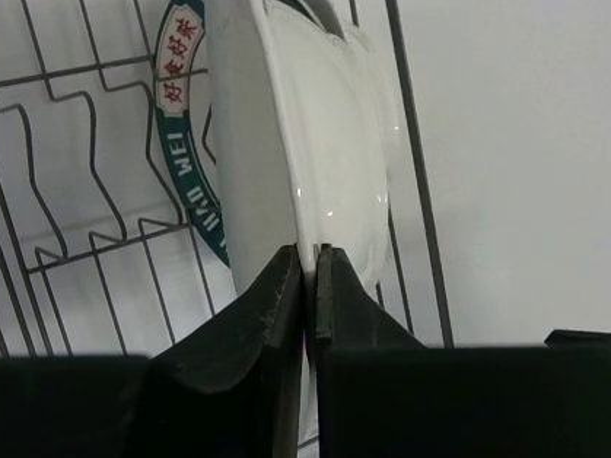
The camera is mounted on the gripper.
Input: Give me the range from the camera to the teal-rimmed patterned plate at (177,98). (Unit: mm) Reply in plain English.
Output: The depth of the teal-rimmed patterned plate at (177,98) is 362 mm.
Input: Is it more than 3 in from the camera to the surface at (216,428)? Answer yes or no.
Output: No.
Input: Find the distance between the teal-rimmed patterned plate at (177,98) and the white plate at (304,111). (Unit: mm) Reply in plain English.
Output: The distance separating the teal-rimmed patterned plate at (177,98) and the white plate at (304,111) is roughly 233 mm.
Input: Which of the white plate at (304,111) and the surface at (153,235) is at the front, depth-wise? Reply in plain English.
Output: The white plate at (304,111) and the surface at (153,235) differ in depth, and the closer of them is the white plate at (304,111).
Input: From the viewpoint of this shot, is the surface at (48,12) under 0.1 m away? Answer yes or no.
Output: No.
